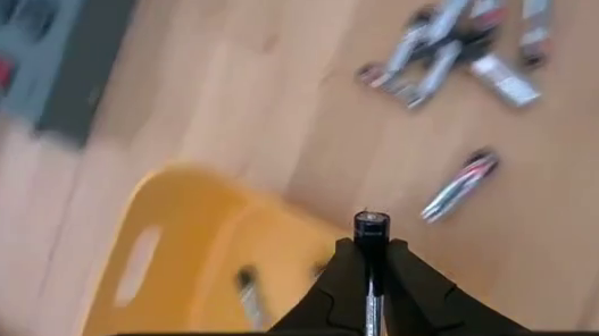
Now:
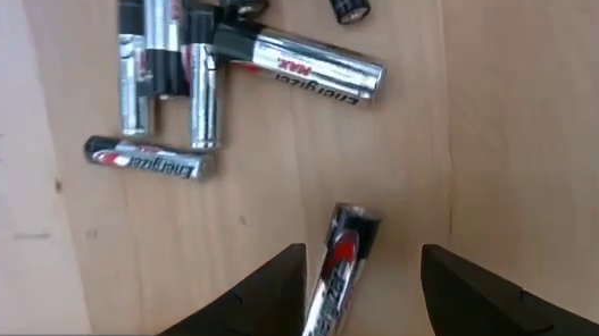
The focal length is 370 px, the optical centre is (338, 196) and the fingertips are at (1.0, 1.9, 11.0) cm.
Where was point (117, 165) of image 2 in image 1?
[372, 85]
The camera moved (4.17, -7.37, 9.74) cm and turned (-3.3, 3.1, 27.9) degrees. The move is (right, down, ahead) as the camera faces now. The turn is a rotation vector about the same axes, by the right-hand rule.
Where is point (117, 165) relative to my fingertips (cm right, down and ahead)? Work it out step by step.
Match in image 1: (372, 85)
Lens distortion: small
With the camera's turn undone = (372, 85) rotated by (3.3, -3.1, -27.9) degrees = (291, 64)
Shift in x = 291 − 117 = 174 px
Pixels from centre = 291 − 338 = -47 px
Depth = (focal length × move right − pixels from centre × move ahead) / shift = (370 × 4.17 − (-47) × 9.74) / 174 = (1542.9 − (-457.78)) / 174 = 2000.68 / 174 = 11.5 cm
Right of the camera = (x − centre x) × depth / focal length = (117 − 338) × 11.5 / 370 = -6.9 cm
Down from the camera = (y − centre y) × depth / focal length = (165 − 196) × 11.5 / 370 = -1.0 cm
From the fingertips = (right, down, depth) − fingertips = (-6.9, -1.0, 11.5) − (1.0, 1.9, 11.0) = (-7.9, -2.9, 0.5) cm
Between the fingers? no
